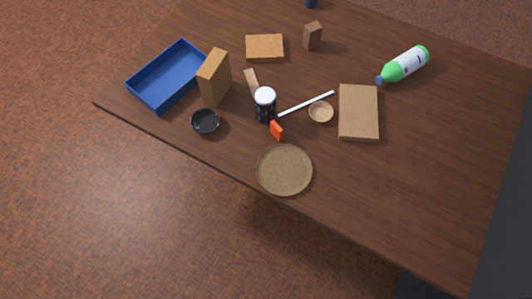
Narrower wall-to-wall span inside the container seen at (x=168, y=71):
14.7cm
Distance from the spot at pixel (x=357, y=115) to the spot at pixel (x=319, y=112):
11.9cm
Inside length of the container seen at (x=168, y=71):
24.8cm
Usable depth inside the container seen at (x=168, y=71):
4.5cm
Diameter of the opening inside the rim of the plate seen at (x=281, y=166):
16.4cm
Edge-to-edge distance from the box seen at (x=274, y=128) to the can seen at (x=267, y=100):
2.0cm
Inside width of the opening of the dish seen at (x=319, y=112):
7.2cm
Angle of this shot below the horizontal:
65 degrees
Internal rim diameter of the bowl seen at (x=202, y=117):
8.6cm
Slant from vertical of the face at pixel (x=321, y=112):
89 degrees
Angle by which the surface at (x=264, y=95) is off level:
0 degrees
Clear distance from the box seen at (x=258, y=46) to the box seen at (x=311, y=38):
7.1cm
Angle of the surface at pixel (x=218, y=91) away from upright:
0 degrees
